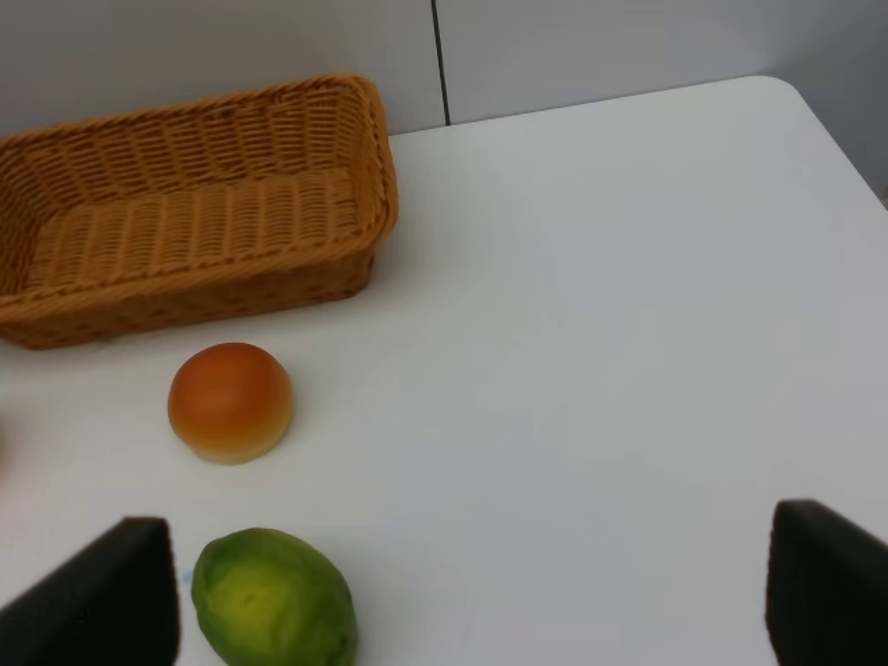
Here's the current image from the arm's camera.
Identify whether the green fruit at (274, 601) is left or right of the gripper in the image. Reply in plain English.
Measured against the claw, the green fruit at (274, 601) lies left.
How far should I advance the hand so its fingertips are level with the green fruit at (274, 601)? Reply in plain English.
The green fruit at (274, 601) lies ahead of the gripper tips, along the gripper axis, by 18.1 centimeters.
